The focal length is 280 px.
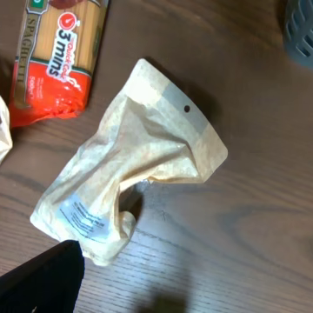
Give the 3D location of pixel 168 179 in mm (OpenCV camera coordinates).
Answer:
(13, 23, 289)

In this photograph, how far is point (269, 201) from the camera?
32.6cm

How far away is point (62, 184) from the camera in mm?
340

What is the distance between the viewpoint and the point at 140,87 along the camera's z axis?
0.33 metres

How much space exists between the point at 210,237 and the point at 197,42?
23.4cm

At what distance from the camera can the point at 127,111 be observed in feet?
1.07

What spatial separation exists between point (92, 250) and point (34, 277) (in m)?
0.24

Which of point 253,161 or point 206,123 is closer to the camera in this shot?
point 206,123

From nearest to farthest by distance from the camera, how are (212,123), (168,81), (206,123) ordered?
1. (206,123)
2. (168,81)
3. (212,123)

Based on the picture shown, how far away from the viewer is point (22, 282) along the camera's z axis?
0.07 m

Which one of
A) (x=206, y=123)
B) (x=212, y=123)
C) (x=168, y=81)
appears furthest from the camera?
(x=212, y=123)

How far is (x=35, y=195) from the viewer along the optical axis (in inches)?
13.84

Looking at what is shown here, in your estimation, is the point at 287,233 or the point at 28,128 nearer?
the point at 287,233

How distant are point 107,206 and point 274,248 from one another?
20.3 centimetres

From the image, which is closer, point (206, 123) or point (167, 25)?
point (206, 123)

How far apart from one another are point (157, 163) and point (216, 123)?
0.09 metres

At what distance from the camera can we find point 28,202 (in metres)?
0.35

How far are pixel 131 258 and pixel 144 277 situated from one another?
2.8 centimetres

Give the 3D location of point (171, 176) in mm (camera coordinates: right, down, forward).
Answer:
(16, 21, 287)

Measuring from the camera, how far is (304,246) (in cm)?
32.2

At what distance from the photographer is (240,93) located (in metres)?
0.33

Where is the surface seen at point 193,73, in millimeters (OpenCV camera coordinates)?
(45, -99, 335)

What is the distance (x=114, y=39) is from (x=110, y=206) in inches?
7.69
